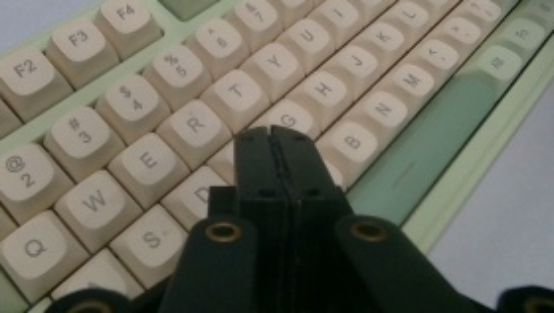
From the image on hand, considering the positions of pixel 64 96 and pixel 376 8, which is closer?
pixel 64 96

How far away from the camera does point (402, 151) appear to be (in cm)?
14.3

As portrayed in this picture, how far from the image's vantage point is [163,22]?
0.485ft

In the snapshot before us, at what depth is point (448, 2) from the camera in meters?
0.183

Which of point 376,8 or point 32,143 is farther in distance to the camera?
point 376,8

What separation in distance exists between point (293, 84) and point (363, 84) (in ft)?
0.080

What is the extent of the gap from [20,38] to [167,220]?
0.371 ft

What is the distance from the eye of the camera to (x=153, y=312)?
2.54 inches

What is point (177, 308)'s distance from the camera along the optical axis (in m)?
0.055

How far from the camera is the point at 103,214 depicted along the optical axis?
0.359 feet

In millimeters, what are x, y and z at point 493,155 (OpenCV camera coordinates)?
(74, -1, 158)

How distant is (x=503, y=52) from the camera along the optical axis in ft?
0.574

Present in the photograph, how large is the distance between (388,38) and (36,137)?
12.6 cm

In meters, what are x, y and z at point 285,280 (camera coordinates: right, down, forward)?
(0.001, 0.022, 0.079)

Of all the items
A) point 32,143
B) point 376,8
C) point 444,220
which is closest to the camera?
point 32,143

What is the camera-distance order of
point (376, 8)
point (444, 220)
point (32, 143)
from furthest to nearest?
point (376, 8), point (444, 220), point (32, 143)

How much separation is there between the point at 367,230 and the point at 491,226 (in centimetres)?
11.4

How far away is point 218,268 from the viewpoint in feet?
0.206

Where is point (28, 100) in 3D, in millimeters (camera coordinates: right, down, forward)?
(-72, -16, 116)

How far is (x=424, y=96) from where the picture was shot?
154 mm

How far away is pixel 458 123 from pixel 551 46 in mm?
71

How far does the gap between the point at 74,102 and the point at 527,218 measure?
0.167 metres

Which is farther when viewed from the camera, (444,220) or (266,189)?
(444,220)
